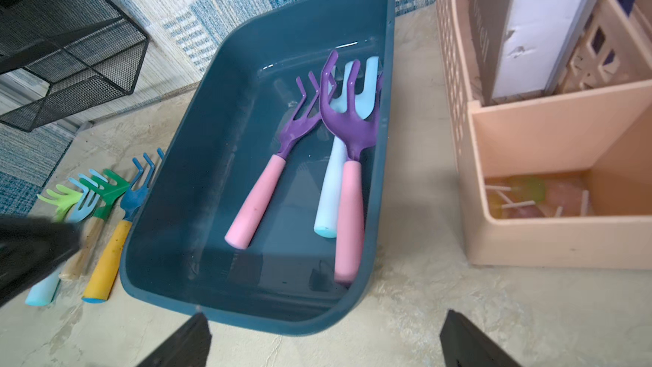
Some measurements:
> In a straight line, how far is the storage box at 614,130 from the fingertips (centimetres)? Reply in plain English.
19.1cm in a straight line.
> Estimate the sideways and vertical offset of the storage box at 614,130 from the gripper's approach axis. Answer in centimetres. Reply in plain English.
It's 16.4cm to the right and 5.2cm up in the gripper's frame.
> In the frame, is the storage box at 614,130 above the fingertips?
Yes.
